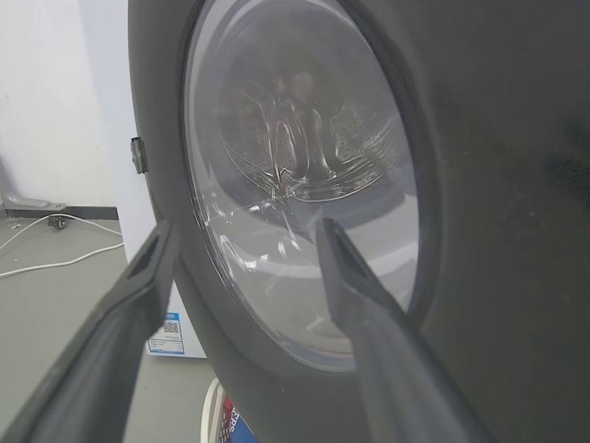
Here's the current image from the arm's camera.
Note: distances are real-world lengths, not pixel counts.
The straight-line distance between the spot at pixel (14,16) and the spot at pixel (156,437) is 112.2 cm.
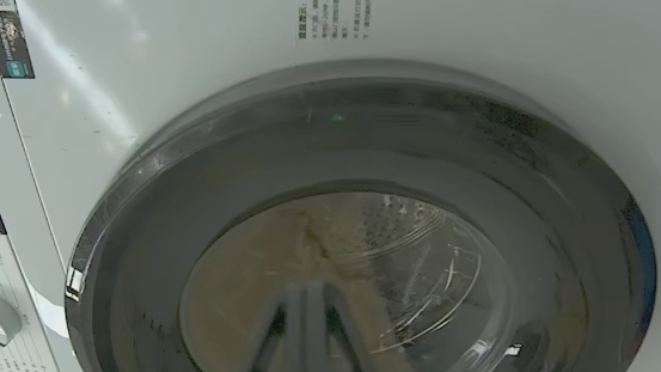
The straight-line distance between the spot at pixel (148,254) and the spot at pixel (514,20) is 30.2 cm.
